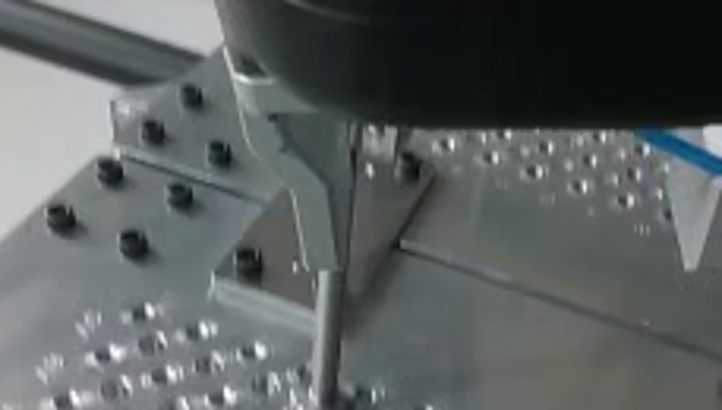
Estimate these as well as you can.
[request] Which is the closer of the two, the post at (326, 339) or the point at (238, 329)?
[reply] The post at (326, 339).
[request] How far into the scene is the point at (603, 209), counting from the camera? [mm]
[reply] ~388 mm.
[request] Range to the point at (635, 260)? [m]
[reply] ~0.366 m.
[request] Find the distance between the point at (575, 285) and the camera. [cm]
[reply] ~35.3 cm.
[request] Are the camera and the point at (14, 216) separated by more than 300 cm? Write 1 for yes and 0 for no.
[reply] 0
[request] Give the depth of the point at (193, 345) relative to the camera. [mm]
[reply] ~320 mm.
